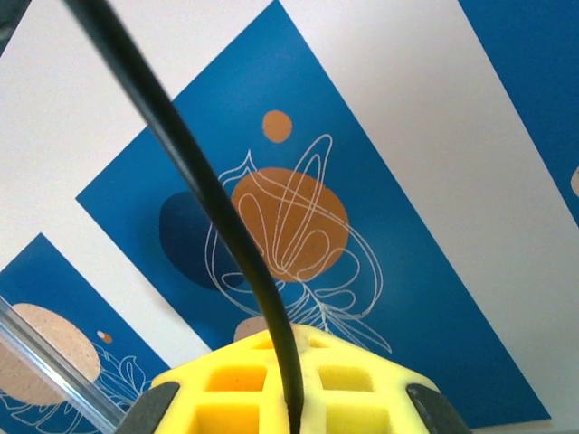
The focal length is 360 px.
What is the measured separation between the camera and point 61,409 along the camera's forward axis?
0.75 meters

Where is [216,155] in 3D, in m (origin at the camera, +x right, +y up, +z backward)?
(-0.086, 0.075, -0.431)

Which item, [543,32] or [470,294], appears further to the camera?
[470,294]

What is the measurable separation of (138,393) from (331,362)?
2.717ft

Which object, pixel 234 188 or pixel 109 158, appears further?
pixel 109 158

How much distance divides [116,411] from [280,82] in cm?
81.4

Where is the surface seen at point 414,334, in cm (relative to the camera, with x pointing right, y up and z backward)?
(16.9, -15.7, -46.9)

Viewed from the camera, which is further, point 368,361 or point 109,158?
point 109,158

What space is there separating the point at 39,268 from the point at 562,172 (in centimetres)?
79.4

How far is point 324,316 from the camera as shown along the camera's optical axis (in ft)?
1.64

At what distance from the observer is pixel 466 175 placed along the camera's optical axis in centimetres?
35.7

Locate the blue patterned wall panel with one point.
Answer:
[389,226]

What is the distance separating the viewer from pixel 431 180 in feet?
1.21

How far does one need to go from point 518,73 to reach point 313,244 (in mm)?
273

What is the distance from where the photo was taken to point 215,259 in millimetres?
510

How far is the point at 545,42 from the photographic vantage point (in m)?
0.29

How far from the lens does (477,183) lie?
0.36 meters

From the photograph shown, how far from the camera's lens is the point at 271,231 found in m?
0.46
